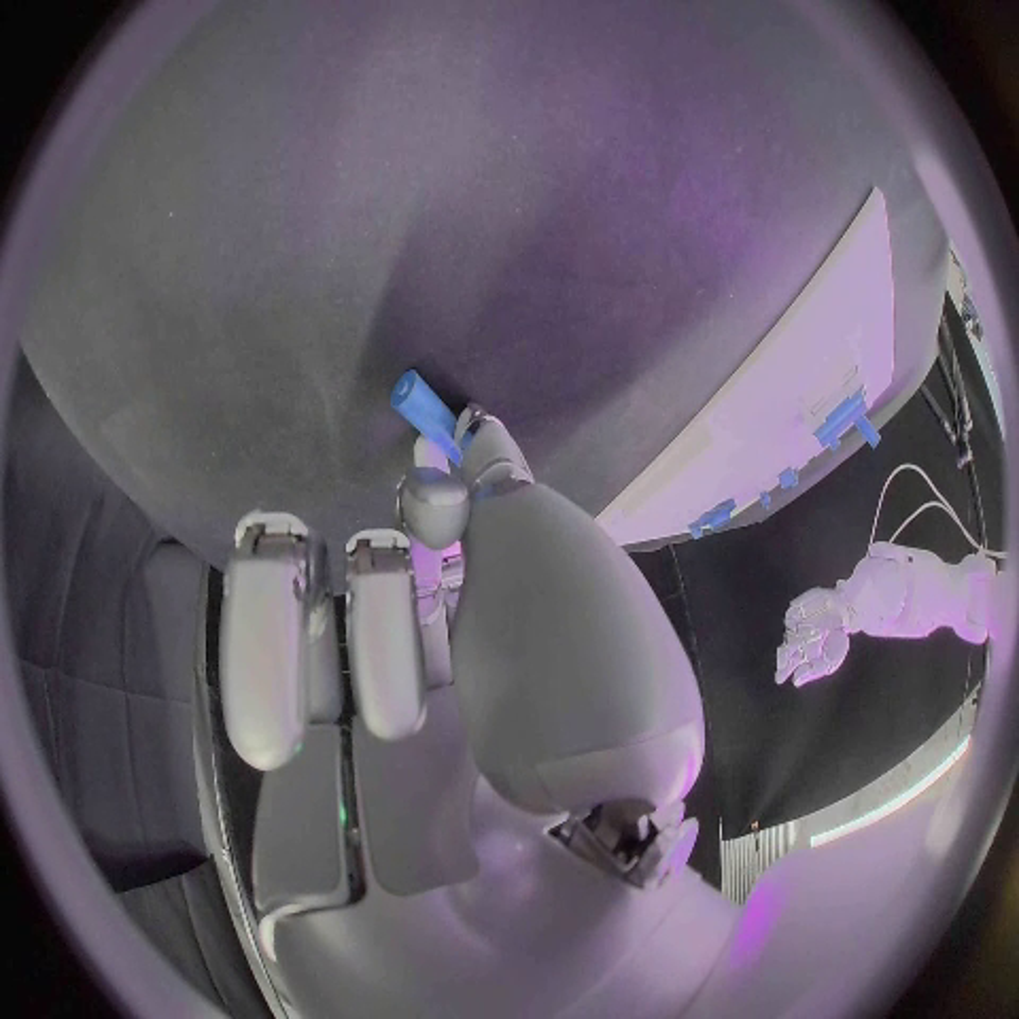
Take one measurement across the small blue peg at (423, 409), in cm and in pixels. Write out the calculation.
Actual span ≈ 3.0 cm
Edges: (396, 382), (454, 439)
Apparent span = √((454 - 396)² + (439 - 382)²) = 81 px
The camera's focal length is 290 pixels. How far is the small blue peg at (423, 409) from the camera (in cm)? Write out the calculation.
Depth = focal length · actual span / apparent span = 290 · 3.0 / 81 = 10.7 cm
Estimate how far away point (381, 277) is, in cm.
7.3
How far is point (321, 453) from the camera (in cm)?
12.7
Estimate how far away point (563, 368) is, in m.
0.121
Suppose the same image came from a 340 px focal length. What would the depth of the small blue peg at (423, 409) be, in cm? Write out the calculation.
Depth = focal length · actual span / apparent span = 340 · 3.0 / 81 = 12.6 cm
